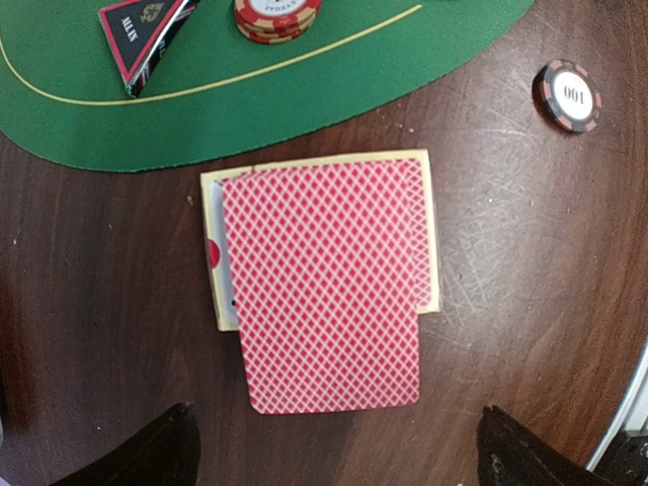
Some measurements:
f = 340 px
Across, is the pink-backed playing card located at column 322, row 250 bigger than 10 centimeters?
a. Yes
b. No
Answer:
b. No
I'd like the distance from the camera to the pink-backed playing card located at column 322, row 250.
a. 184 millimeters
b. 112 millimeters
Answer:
b. 112 millimeters
